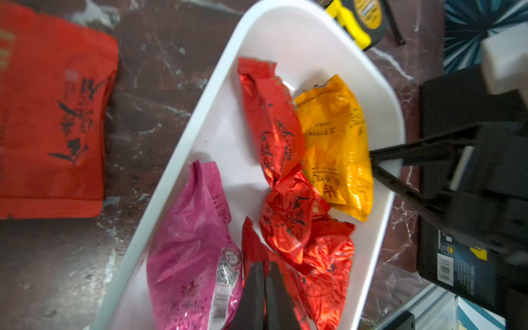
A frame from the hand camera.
gripper aperture needed for the red sachet at pixel [272, 118]? A rough figure will do. Don't use digits.
Answer: four centimetres
